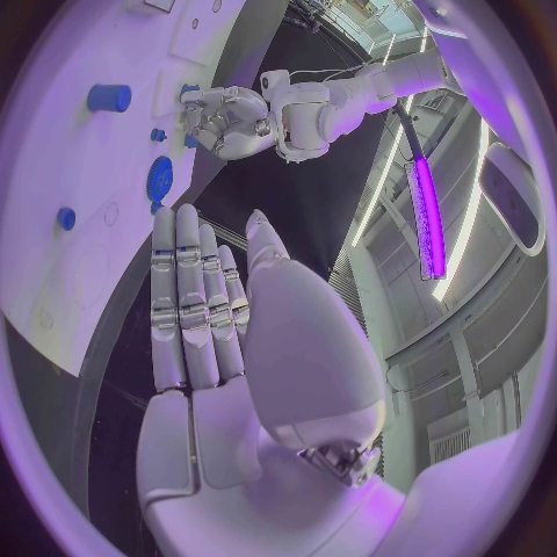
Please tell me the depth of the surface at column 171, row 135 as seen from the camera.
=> Somewhere near 0.184 metres.
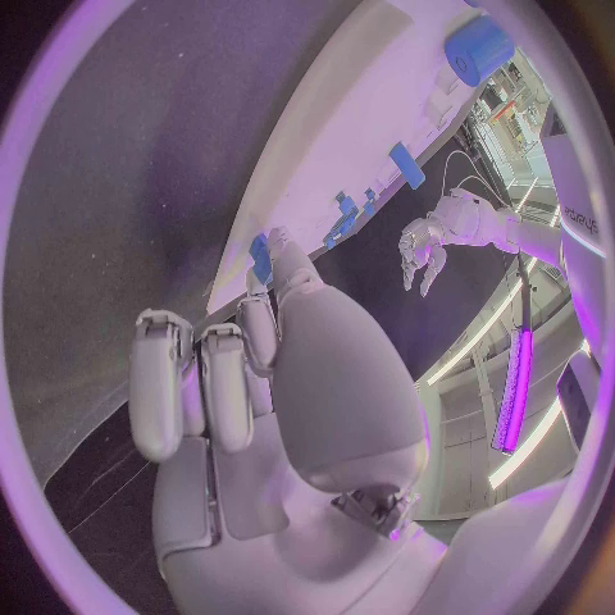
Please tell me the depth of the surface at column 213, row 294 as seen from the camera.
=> Somewhere near 0.148 metres.
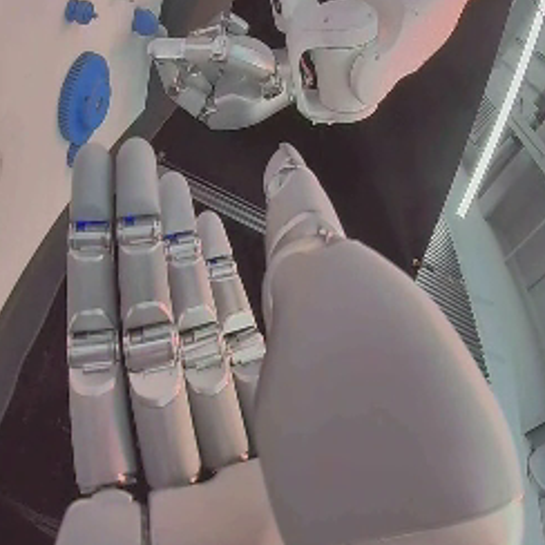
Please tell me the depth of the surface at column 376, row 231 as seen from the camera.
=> Somewhere near 1.307 metres.
